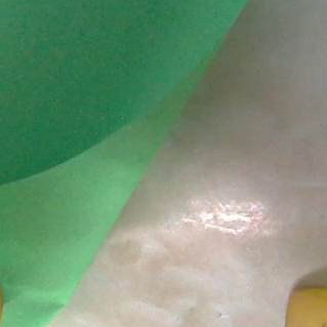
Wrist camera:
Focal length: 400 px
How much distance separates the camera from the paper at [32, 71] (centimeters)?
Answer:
It's 8.3 cm away.
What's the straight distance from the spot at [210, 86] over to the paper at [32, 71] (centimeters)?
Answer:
Best guess: 3.8 cm.
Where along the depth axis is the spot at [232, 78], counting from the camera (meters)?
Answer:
Looks like 0.071 m.
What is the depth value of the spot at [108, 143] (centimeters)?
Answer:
The camera is 8.4 cm from the spot at [108, 143].
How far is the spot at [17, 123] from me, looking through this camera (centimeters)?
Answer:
Looks like 9.0 cm.
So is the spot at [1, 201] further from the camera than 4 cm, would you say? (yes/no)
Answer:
Yes
